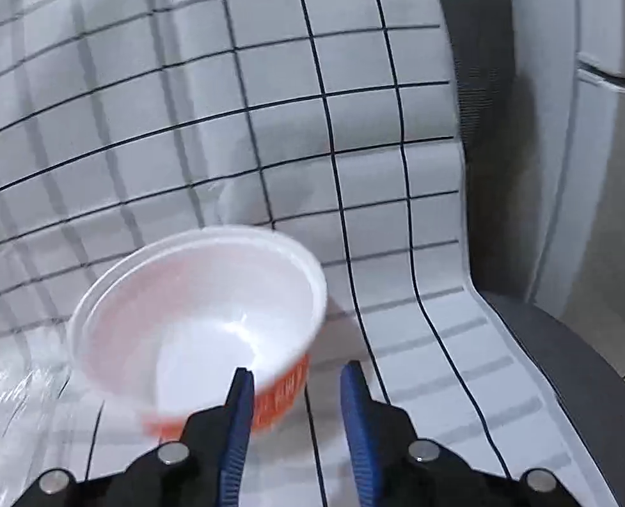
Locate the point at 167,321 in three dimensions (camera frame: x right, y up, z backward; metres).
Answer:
(-0.101, -0.047, -0.261)

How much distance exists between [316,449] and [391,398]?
0.055 m

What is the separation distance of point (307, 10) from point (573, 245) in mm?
327

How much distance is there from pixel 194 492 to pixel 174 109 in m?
0.215

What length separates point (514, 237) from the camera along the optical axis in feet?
1.434

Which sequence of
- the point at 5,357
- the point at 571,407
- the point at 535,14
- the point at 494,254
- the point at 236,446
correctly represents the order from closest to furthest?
the point at 236,446 → the point at 571,407 → the point at 5,357 → the point at 535,14 → the point at 494,254

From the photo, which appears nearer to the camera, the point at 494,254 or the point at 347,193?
the point at 347,193

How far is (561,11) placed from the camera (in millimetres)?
252

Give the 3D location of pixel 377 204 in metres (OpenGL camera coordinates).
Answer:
(0.043, 0.033, -0.262)

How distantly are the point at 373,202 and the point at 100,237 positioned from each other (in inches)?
7.42

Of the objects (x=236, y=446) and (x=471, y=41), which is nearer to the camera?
(x=236, y=446)

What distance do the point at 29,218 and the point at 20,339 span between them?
0.116 meters

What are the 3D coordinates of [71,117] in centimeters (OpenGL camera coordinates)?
(-15.0, 8.9, -20.5)

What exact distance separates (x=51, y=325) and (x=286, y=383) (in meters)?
0.218

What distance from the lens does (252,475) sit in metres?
0.187

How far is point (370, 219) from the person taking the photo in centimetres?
26.7

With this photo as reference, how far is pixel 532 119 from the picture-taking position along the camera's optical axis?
35.4cm

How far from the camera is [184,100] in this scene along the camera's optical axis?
0.219 metres

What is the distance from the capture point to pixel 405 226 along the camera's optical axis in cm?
27.1

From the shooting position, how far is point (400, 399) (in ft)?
0.720

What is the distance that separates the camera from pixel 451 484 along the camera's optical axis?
2.38 inches

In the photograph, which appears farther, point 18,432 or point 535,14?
point 535,14

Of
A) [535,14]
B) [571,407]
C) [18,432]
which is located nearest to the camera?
[571,407]
